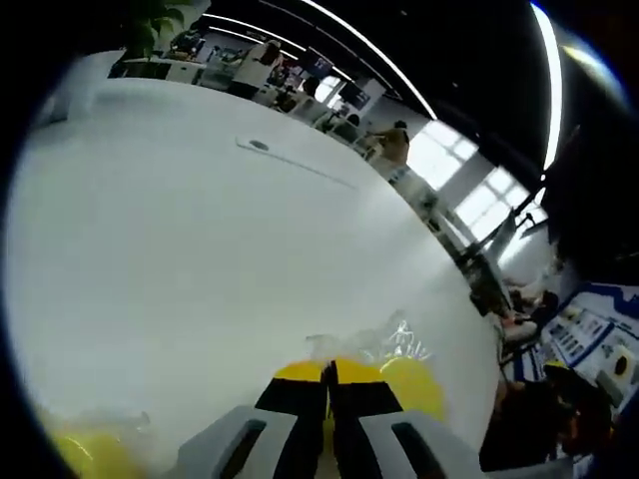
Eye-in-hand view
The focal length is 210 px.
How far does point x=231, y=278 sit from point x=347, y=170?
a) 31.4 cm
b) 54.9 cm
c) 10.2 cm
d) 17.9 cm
b)
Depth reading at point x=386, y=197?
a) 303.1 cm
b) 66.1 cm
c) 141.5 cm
b)
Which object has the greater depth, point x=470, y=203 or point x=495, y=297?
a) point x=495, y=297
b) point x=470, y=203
b)
